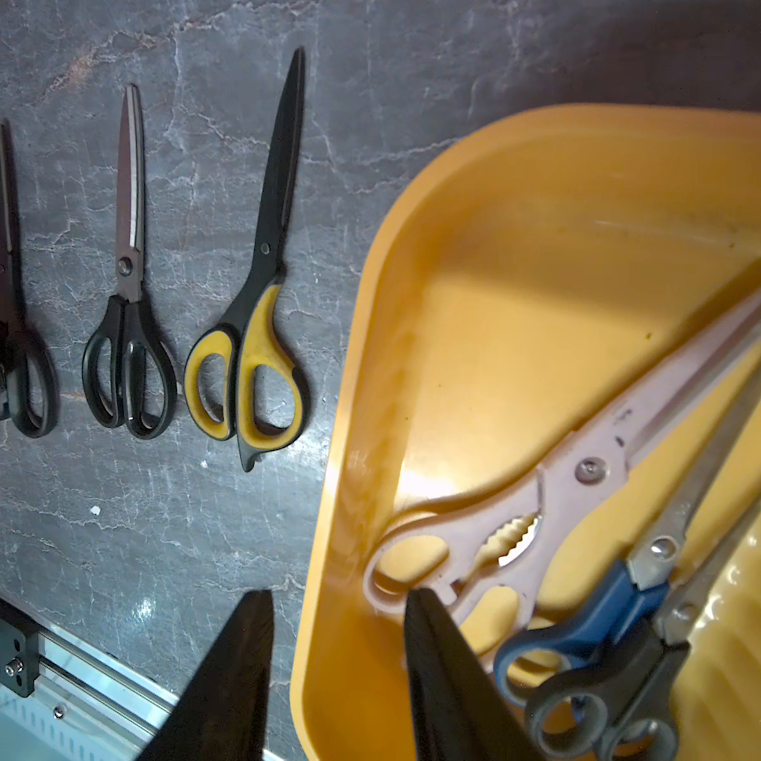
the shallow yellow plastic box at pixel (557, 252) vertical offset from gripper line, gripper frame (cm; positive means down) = -5.5
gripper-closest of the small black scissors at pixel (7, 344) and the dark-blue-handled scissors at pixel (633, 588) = dark-blue-handled scissors
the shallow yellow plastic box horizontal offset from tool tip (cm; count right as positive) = +8.4
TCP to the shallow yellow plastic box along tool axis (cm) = 10.3
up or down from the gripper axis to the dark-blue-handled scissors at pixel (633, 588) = down
